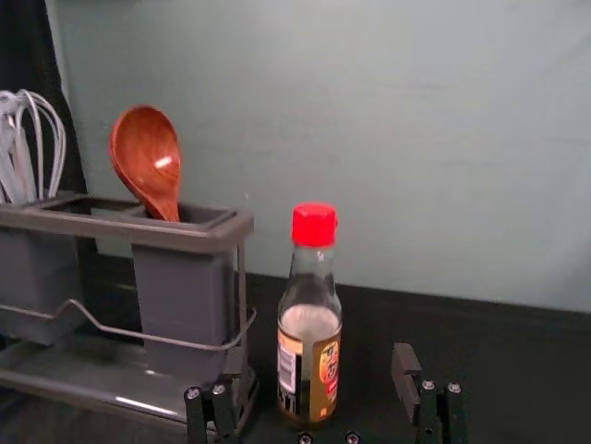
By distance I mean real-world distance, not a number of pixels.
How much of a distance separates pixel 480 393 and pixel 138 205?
341 mm

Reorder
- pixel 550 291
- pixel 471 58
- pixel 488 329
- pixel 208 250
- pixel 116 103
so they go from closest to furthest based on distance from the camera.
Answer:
1. pixel 208 250
2. pixel 488 329
3. pixel 471 58
4. pixel 550 291
5. pixel 116 103

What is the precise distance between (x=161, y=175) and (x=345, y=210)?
568 mm

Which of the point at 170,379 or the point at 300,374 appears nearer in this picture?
the point at 300,374

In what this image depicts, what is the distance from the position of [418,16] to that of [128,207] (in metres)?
0.63

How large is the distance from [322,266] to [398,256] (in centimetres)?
60.3

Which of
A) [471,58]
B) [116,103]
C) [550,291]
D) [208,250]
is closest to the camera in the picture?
[208,250]

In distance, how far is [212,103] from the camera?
0.79 metres

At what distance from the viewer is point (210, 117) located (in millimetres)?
796

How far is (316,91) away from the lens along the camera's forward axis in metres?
0.73

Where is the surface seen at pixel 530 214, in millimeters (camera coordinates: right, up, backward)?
(469, 18, -718)

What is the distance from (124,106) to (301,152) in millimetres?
427

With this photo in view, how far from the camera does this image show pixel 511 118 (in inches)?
26.63

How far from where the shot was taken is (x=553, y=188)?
69.6 cm

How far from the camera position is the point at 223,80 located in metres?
0.77

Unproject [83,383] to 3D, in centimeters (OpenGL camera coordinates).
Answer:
(-18.1, -13.8, -30.9)

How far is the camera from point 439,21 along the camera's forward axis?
25.75 inches

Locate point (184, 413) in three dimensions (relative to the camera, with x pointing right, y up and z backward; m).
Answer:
(-0.086, -0.149, -0.281)

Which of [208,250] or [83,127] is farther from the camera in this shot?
[83,127]

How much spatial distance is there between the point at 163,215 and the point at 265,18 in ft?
1.98

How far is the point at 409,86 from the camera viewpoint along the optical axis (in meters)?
0.70

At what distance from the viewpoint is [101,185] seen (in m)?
0.91
